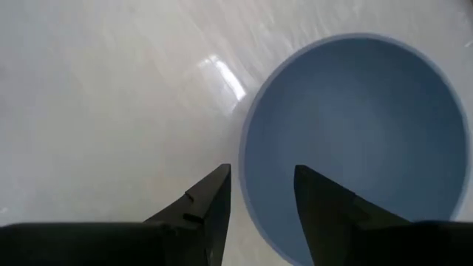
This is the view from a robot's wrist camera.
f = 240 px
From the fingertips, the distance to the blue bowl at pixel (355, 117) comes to 14.7 centimeters.
